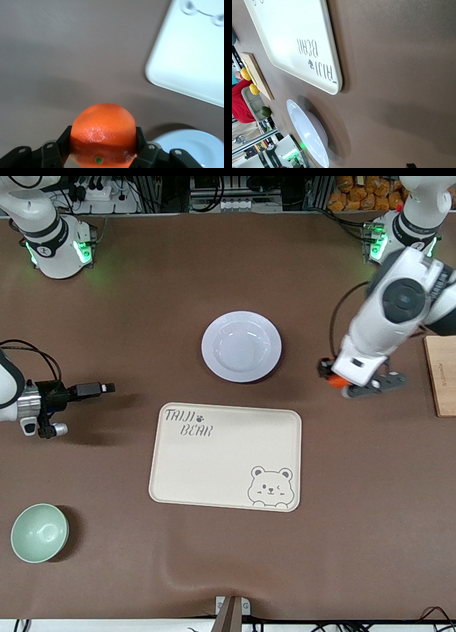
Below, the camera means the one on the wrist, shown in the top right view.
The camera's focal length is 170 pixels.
sideways move needed to align with the plate at 308,134? Close to 6.8 inches left.
Tool tip moves 6 inches along its heading. Still short of the plate at 308,134 afterwards? Write 1 for yes and 0 for no. 1
